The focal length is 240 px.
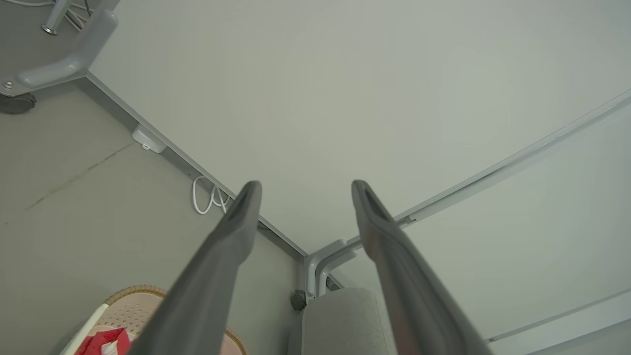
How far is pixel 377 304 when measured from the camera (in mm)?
634

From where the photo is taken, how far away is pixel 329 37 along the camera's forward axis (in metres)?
0.57

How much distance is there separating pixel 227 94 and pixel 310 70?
8.92 inches

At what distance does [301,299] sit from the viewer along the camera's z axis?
33.80 inches

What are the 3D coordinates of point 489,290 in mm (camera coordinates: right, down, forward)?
(839, 580, 1128)

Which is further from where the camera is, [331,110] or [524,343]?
[524,343]

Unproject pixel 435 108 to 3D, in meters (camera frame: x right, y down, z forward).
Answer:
(0.331, -0.171, 0.661)

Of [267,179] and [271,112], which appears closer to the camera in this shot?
[271,112]

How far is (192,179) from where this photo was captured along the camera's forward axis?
79.6 cm

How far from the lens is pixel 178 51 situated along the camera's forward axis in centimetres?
57.5

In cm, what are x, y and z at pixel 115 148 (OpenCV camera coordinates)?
(-53.9, -5.9, 63.0)

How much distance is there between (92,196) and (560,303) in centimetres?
205.3

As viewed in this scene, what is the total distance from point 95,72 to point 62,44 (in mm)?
219

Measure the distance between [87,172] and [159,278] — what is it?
29.9 centimetres

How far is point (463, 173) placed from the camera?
77.8cm

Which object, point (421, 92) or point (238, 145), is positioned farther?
point (238, 145)

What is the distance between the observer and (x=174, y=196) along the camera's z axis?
27.71 inches

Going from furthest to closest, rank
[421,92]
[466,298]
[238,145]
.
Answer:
[466,298]
[238,145]
[421,92]

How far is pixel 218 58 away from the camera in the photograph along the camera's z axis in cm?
58.7

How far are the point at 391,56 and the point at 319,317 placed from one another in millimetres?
717

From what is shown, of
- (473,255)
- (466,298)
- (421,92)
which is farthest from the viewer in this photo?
(466,298)

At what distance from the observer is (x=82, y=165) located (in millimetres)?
538

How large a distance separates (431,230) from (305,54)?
2.512 ft
